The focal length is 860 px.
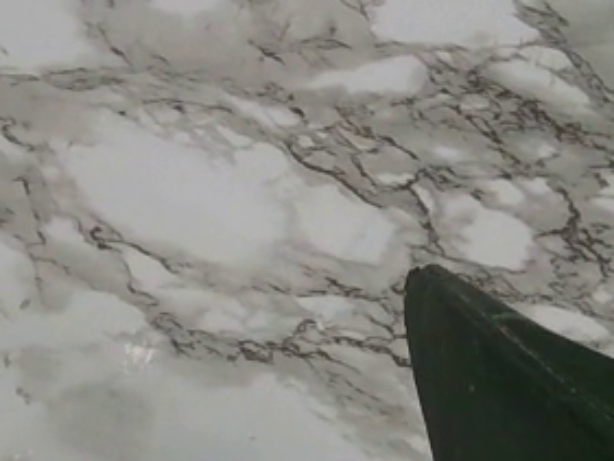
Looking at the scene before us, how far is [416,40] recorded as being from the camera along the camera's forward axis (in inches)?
12.23

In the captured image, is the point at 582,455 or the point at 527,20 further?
the point at 527,20

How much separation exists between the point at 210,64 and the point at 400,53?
6.8 cm

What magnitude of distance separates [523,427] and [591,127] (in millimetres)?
209

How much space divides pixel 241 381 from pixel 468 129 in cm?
11.5

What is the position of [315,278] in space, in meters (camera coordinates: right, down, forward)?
(0.002, 0.014, 0.254)

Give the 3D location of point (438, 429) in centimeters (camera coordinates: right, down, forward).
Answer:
(2.0, 3.0, 13.8)

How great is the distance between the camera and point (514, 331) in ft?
0.370

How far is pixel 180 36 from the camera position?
12.08 inches

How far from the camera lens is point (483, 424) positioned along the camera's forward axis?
4.56 inches

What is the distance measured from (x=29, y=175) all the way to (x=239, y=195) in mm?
69

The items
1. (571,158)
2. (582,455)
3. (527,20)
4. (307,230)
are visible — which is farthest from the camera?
(527,20)

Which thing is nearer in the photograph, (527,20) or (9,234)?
(9,234)

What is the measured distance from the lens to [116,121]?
11.17 inches

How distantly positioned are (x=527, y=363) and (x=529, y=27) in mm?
239

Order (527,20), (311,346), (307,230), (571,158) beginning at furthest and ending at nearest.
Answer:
(527,20)
(571,158)
(307,230)
(311,346)

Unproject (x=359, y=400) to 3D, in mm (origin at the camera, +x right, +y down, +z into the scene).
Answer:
(13, 45, 235)

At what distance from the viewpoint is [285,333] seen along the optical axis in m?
0.244

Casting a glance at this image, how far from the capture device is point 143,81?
0.294 meters

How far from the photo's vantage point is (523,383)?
102mm

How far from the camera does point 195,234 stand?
0.261 m

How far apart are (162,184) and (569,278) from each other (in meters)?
0.125
